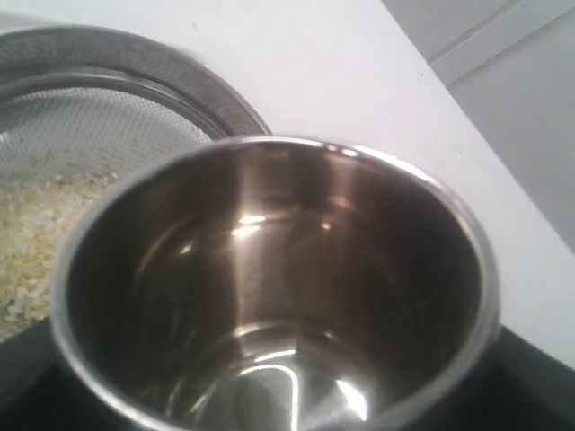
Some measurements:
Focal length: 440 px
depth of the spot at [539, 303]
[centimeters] The spot at [539, 303] lies at roughly 40.6 cm from the camera.
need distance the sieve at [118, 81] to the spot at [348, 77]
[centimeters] The sieve at [118, 81] and the spot at [348, 77] are 20.2 cm apart.
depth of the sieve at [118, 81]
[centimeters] Seen from the camera, the sieve at [118, 81] lies at a depth of 26.9 cm.
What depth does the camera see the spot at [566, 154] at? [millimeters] The distance between the lens and the spot at [566, 154] is 831 mm.
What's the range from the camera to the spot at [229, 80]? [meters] In camera coordinates, the spot at [229, 80] has a depth of 0.335 m.
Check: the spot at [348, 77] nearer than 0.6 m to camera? yes
